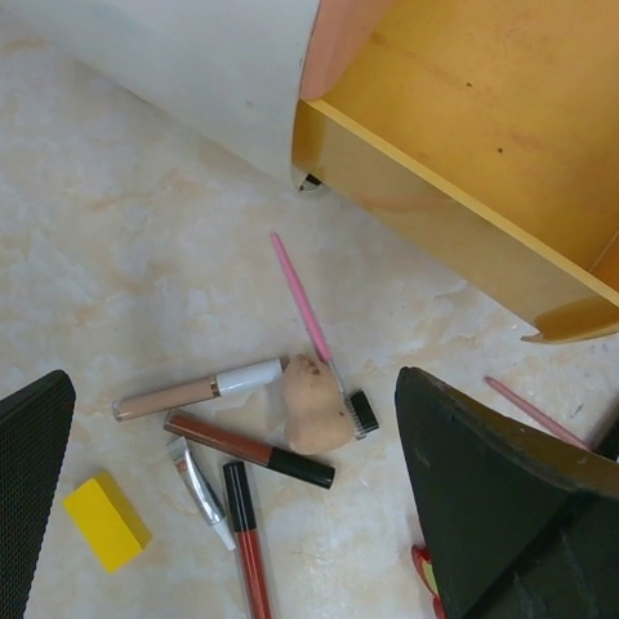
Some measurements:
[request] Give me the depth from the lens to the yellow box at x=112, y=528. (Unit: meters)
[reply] 0.315
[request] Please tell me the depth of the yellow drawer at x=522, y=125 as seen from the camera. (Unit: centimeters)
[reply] 24.2
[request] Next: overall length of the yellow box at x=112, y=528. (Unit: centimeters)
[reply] 5.0
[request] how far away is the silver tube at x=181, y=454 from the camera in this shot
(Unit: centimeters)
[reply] 33.3
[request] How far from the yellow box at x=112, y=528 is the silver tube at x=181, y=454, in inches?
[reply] 2.2
